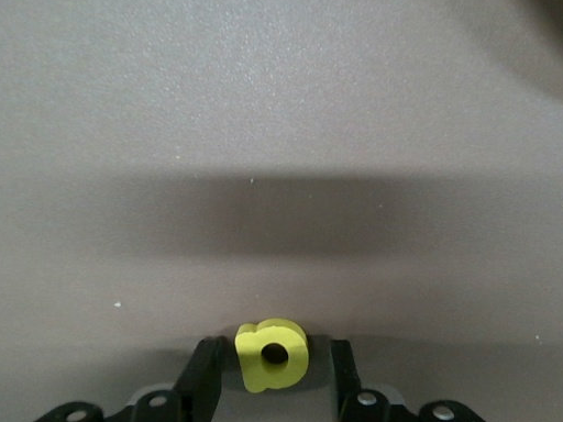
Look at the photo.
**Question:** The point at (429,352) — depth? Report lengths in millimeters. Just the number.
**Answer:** 160

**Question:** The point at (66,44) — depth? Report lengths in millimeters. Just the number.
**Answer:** 140

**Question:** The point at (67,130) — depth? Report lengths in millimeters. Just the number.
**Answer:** 145

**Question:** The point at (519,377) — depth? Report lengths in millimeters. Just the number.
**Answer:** 162

